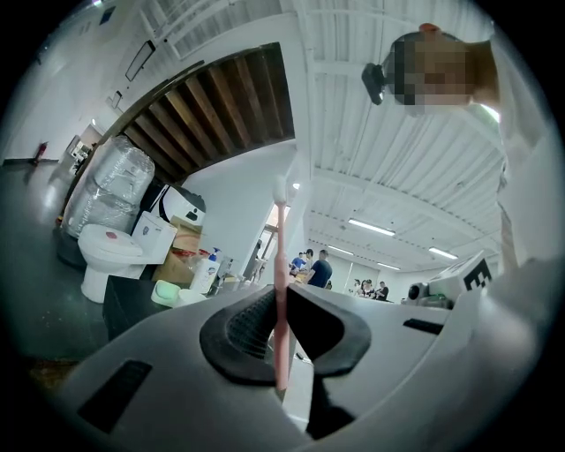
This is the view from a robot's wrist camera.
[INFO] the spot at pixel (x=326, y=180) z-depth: 7.5 ft
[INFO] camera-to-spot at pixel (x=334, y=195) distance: 9.6 ft
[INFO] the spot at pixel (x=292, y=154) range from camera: 6.0 ft
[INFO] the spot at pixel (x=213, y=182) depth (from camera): 5.9 ft
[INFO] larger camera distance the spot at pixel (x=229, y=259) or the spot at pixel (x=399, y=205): the spot at pixel (x=399, y=205)
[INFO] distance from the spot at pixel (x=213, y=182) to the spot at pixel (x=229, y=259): 5.2 ft
